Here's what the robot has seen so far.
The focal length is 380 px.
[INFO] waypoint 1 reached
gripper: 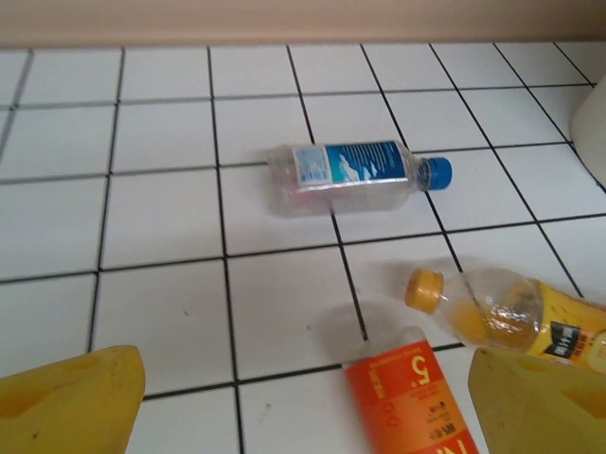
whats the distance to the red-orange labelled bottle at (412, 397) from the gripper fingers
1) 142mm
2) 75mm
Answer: 1)
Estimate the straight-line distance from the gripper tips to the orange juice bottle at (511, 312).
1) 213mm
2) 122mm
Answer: 1)
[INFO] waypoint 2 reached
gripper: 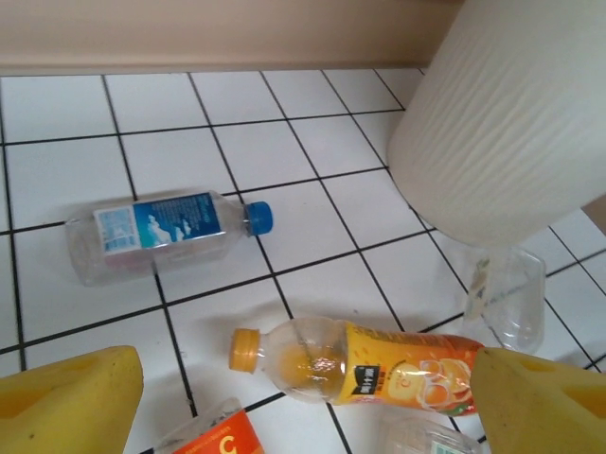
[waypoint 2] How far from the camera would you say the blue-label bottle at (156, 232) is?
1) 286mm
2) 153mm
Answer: 1)
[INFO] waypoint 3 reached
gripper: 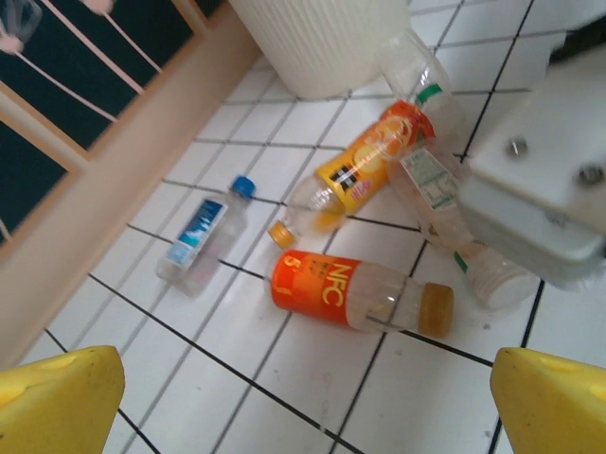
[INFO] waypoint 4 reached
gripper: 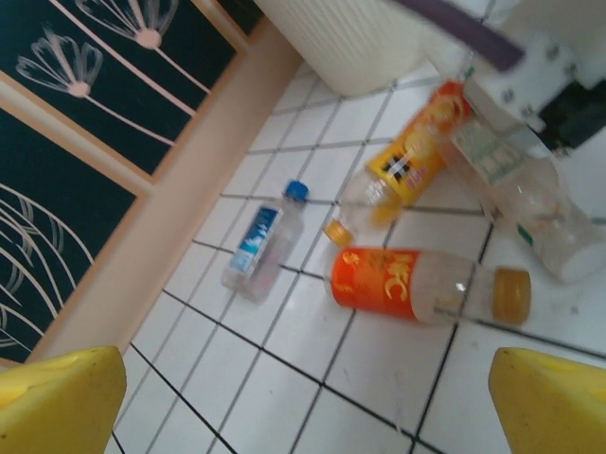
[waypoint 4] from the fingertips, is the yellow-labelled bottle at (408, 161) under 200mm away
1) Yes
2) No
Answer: 2)
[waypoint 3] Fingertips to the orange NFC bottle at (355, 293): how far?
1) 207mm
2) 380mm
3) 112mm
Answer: 1)
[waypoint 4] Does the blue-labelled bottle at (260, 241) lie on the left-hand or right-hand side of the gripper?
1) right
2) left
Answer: 2)
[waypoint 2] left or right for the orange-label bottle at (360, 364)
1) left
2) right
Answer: 2)
